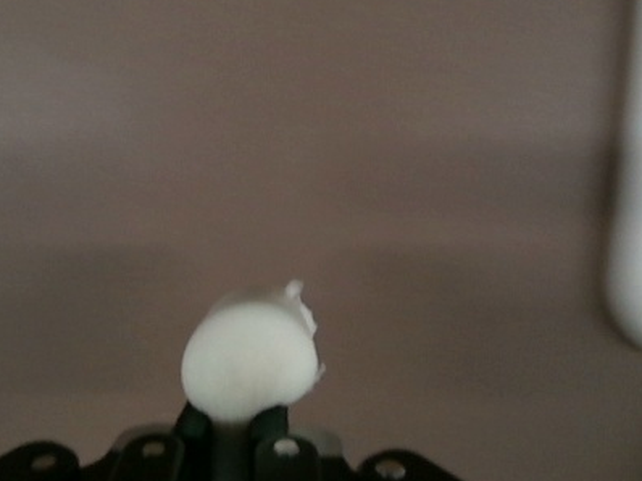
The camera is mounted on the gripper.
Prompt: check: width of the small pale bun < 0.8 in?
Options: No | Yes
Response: No

